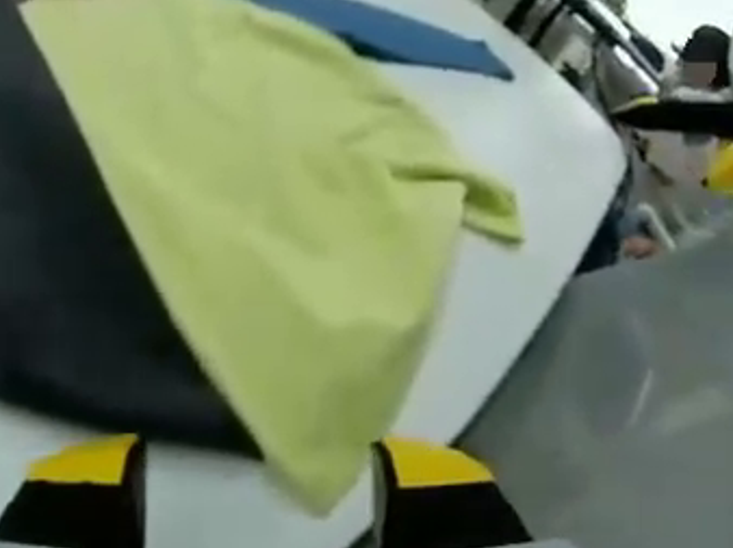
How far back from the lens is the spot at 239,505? roughly 150mm
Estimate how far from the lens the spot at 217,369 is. roughly 160mm
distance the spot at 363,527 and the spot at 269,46 roughly 324mm
